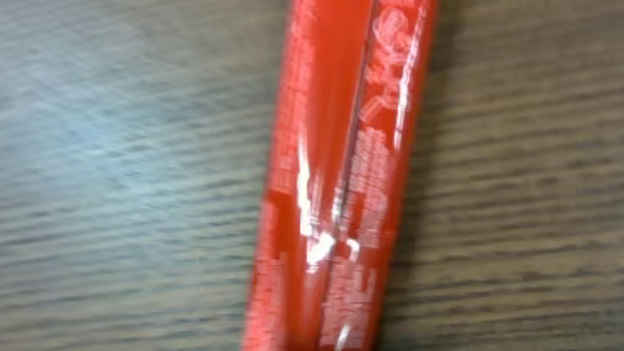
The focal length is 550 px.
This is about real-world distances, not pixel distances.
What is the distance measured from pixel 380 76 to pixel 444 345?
2.28 inches

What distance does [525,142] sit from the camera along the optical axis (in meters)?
0.109

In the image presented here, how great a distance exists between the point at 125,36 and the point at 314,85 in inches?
2.07

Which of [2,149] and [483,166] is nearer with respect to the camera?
[483,166]

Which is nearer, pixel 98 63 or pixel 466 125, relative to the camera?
pixel 466 125

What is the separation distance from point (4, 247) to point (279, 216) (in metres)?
0.077

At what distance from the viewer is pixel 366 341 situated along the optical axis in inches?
4.32

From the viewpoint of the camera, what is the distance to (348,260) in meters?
0.105

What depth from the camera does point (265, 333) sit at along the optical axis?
0.111 m

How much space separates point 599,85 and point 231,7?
7.9 cm

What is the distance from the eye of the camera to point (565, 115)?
10.7 cm

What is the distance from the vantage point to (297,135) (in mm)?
106

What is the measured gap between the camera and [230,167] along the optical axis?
0.125m

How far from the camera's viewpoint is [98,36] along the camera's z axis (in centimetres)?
13.3

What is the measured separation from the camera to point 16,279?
0.140 m

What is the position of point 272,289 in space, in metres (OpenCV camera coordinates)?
(-0.008, 0.023, 0.110)

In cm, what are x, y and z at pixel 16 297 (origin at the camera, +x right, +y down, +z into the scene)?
(-7.3, 3.1, 14.0)

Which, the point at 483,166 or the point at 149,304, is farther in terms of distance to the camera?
the point at 149,304

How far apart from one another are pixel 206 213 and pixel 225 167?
0.011 m

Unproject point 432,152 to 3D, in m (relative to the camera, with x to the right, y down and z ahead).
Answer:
(0.025, -0.005, 0.113)
